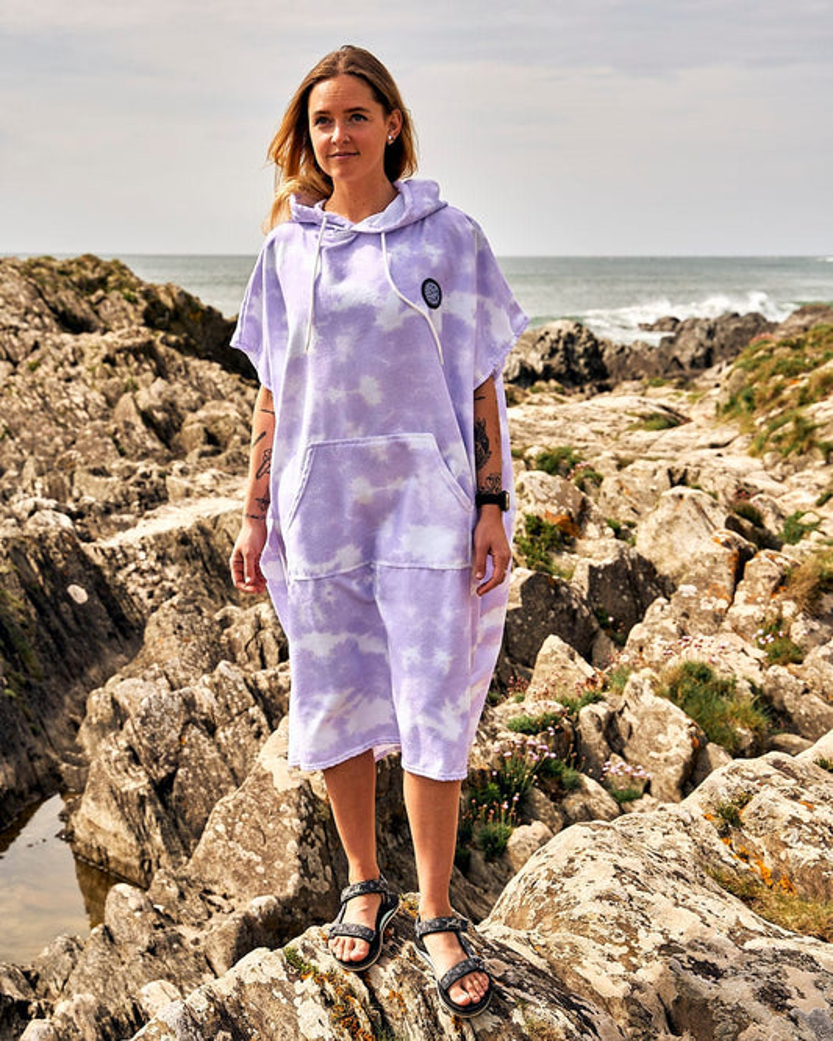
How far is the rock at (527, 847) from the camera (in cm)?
620.3
